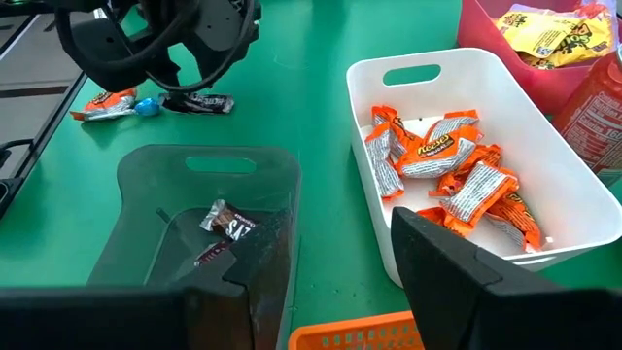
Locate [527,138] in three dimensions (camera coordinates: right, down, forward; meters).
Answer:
(0.174, -0.028, 0.250)

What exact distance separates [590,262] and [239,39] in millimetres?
341

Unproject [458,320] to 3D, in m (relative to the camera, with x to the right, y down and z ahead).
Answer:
(0.032, 0.031, 0.067)

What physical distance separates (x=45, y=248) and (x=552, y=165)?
0.430 m

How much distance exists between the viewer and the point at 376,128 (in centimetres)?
31.2

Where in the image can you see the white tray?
(390,255)

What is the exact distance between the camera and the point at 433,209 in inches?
10.10

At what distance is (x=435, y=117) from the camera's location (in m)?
0.340

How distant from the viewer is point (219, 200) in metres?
0.280

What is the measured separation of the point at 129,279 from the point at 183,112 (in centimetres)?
21.3

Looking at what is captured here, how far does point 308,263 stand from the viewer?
262 mm

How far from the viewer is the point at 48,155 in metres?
0.355

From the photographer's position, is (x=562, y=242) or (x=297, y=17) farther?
(x=297, y=17)

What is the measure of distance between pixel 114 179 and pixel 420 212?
306 millimetres

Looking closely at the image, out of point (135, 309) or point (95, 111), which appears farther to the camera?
point (95, 111)

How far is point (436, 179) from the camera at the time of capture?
28.9cm

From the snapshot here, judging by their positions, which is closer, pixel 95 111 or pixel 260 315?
pixel 260 315

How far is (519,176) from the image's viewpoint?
262 mm
